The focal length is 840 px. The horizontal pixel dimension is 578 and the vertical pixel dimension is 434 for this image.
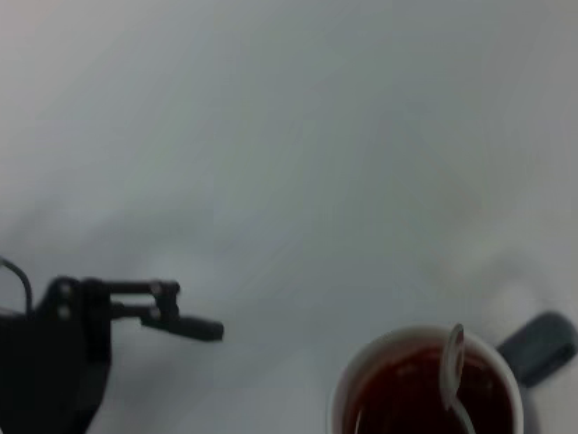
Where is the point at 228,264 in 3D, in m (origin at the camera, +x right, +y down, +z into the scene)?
(-0.034, 0.027, 0.479)

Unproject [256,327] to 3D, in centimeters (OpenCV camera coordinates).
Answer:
(-1.8, 6.0, 46.1)

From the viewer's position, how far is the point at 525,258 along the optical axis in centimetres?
43.7

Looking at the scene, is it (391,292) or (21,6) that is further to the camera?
(21,6)

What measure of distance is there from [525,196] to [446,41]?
109mm

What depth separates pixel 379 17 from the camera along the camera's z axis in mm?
513

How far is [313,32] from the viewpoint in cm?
52.2

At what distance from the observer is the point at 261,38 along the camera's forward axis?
529mm

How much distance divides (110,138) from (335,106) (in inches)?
5.64

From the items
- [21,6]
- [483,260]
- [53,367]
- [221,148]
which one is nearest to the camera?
[53,367]

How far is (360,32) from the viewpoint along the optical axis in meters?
0.513

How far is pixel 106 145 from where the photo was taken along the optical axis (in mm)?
529

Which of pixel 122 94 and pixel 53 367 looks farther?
pixel 122 94

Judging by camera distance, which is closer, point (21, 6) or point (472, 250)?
point (472, 250)

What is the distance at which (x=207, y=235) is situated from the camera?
0.489m

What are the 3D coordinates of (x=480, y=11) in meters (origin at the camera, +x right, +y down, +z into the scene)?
(0.114, -0.122, 0.497)

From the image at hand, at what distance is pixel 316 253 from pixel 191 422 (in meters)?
0.111

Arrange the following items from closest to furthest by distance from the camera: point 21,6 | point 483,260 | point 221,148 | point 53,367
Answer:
point 53,367
point 483,260
point 221,148
point 21,6

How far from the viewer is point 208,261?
48.2 cm

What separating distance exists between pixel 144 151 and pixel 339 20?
145mm

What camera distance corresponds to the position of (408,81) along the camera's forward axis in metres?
0.492

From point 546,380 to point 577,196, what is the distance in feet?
0.324

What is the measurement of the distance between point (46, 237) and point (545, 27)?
0.320 m
